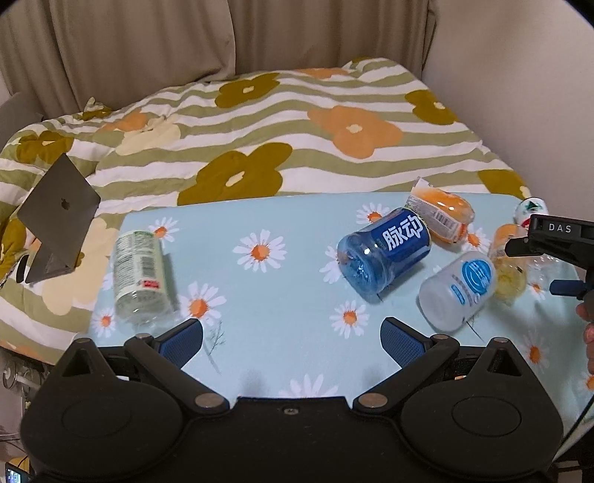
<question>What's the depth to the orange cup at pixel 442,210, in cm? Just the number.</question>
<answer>28.7</answer>
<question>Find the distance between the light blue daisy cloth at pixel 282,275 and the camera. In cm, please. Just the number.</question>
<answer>30.6</answer>
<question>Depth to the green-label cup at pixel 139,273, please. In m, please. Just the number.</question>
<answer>0.245</answer>
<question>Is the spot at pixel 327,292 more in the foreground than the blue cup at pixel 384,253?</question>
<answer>no</answer>
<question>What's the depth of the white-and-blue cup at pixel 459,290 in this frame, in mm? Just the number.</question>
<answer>221</answer>
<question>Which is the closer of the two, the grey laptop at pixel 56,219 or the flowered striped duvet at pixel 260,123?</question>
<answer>grey laptop</answer>
